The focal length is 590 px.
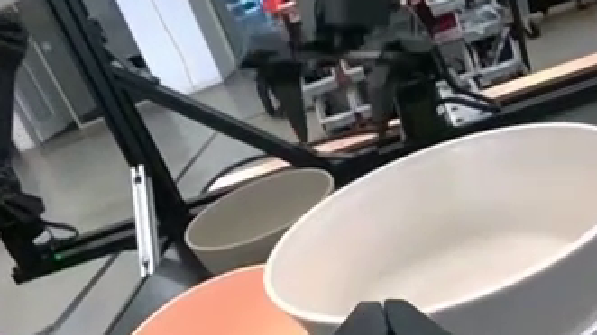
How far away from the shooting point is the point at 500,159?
0.313 metres

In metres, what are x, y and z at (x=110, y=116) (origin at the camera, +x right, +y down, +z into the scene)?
(-0.225, -0.060, 0.713)

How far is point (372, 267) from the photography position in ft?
1.068

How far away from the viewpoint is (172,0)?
13.634ft

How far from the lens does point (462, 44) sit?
5.865 ft

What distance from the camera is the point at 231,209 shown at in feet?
1.931

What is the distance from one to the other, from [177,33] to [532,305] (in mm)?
4253

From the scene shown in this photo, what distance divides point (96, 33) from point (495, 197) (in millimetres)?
534

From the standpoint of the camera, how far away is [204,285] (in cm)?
43.7

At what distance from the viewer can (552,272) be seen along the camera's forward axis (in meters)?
0.182

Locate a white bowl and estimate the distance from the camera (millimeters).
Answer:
(468, 240), 327 millimeters

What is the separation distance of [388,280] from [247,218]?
0.280m

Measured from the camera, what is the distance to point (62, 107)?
4.268 meters

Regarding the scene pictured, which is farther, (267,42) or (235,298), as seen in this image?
(267,42)

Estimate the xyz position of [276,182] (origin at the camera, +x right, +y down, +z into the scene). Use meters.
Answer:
(-0.021, 0.017, 0.596)

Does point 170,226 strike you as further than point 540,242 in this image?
Yes

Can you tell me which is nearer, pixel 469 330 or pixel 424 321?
pixel 424 321

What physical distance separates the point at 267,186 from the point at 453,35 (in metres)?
1.348
